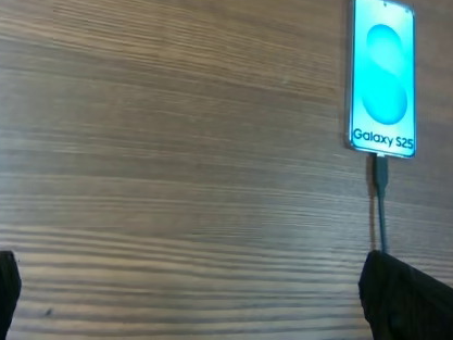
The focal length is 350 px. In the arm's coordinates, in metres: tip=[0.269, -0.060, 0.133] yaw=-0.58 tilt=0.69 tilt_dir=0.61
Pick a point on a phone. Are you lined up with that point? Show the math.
Phone: pixel (381, 134)
Where the gripper would land if lowered straight down: (125, 232)
Gap right in the image ≈ 0.211 m
Gap up in the image ≈ 0.081 m
Image right, in the arm's axes = (cos(yaw), sin(yaw)) = (cos(-0.58), sin(-0.58)) = (0.836, -0.548)
Image up, in the arm's axes = (-sin(yaw), cos(yaw)) = (0.548, 0.836)
Move = gap right · image right + gap up · image up = 0.211 · (0.836, -0.548) + 0.081 · (0.548, 0.836) = (0.221, -0.048) m
Target = tip + move = (0.269, -0.060) + (0.221, -0.048) = (0.490, -0.108) m
Distance to move = √(0.221² + (-0.048)²) = 0.226 m
Lined up (within 0.02 m)? 0.226 ≥ 0.02, so no
